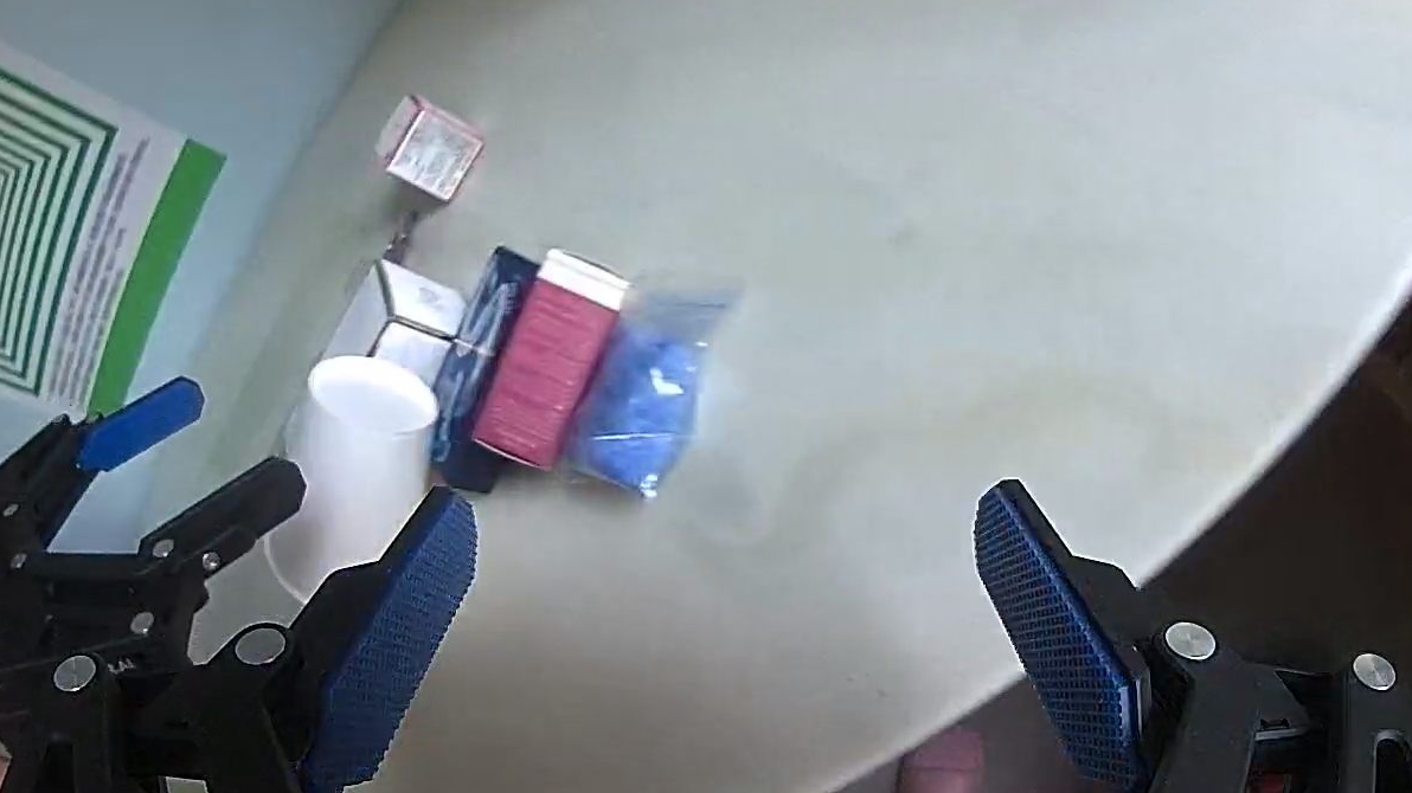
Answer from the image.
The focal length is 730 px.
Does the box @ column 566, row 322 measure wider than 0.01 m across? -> Yes
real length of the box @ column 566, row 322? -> ~0.072 m
